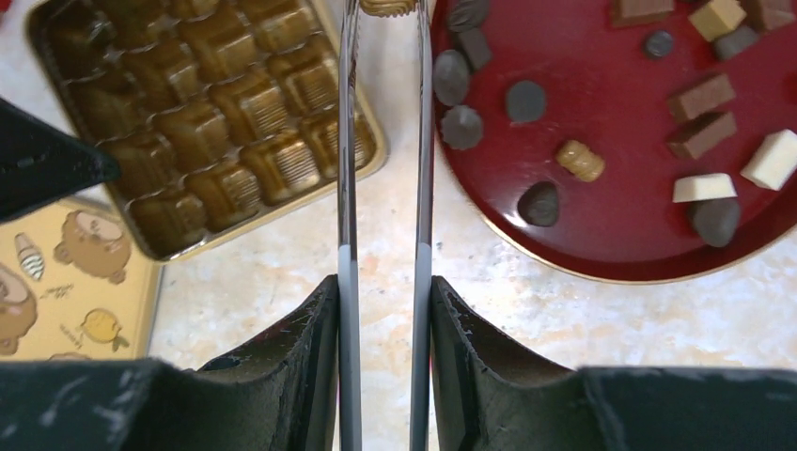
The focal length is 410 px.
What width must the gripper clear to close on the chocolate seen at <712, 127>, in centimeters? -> 2.3 centimeters
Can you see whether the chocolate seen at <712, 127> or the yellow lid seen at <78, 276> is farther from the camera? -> the yellow lid
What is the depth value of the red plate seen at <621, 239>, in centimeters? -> 30.4 centimeters
